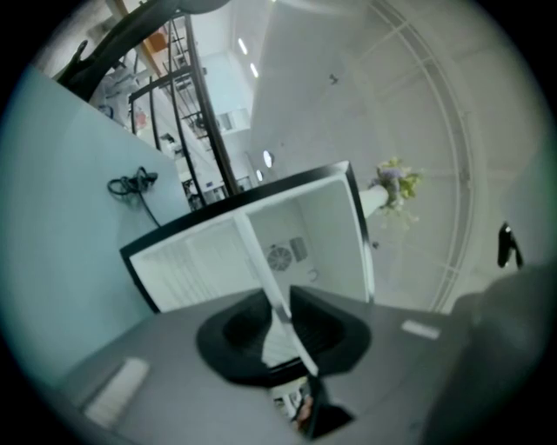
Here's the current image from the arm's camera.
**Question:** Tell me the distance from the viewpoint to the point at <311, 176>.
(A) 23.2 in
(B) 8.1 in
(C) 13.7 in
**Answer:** B

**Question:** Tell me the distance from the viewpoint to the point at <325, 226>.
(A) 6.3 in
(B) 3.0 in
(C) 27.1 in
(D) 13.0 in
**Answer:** D

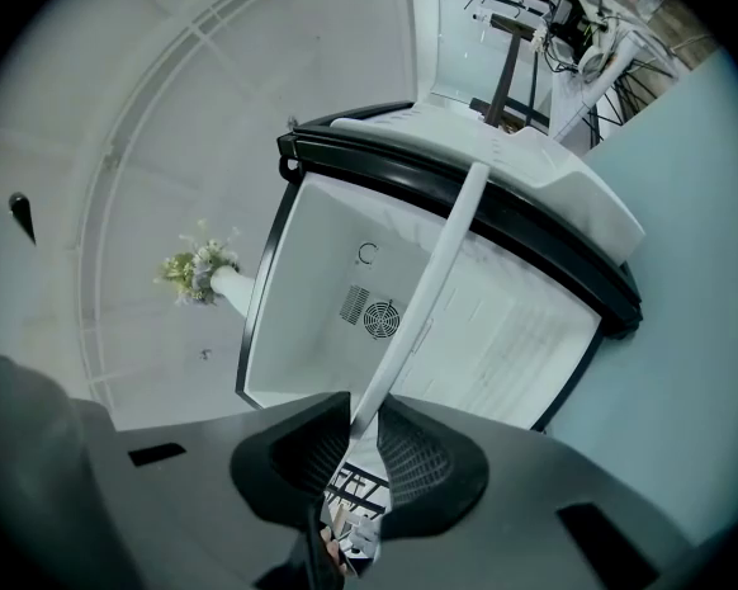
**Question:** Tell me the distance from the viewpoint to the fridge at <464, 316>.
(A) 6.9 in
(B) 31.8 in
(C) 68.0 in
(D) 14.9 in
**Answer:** D

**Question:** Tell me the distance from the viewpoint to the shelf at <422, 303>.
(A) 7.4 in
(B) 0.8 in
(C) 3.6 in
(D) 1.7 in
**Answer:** C

